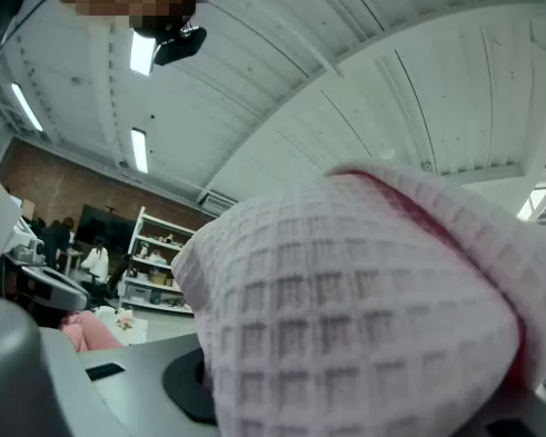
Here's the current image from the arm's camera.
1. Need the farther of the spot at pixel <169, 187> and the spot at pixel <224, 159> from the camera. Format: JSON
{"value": "spot at pixel <169, 187>"}
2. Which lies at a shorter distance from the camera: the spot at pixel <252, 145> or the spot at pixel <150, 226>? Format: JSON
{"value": "spot at pixel <252, 145>"}
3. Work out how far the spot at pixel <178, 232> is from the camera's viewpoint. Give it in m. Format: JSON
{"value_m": 4.2}
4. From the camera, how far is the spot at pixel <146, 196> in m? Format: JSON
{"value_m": 4.0}
